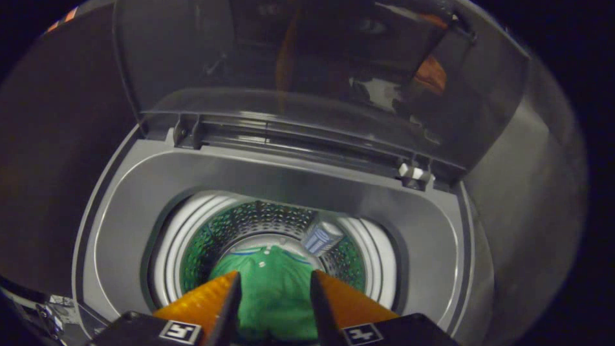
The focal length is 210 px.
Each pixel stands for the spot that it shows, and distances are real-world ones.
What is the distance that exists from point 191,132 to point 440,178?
0.894 feet

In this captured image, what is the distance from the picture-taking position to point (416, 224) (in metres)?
0.197

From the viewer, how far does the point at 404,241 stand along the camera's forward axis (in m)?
0.209

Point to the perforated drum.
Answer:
(225, 232)

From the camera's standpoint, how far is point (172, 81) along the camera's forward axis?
142 mm

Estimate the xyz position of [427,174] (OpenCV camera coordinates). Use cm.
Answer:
(13.0, -0.2, 19.7)

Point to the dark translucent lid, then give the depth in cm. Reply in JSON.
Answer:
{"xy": [315, 54], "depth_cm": 12.8}

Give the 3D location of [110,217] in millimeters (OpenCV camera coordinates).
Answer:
(-184, 43, 125)

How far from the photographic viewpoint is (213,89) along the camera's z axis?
15.4 centimetres

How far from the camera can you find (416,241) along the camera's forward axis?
19.5 centimetres

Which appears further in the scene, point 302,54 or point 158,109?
point 158,109

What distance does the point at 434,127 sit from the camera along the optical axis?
0.161 m

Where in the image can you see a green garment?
(273, 293)

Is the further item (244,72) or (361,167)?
(361,167)

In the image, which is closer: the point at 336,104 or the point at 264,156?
the point at 336,104

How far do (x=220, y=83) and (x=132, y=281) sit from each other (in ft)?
0.765

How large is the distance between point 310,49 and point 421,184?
0.581 ft

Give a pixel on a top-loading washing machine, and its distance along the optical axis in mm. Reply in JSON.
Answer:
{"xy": [121, 229], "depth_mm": 138}

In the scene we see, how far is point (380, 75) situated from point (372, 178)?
0.109m

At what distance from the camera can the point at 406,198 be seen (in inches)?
7.68

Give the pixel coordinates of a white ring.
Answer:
(170, 255)

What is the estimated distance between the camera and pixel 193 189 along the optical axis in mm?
217
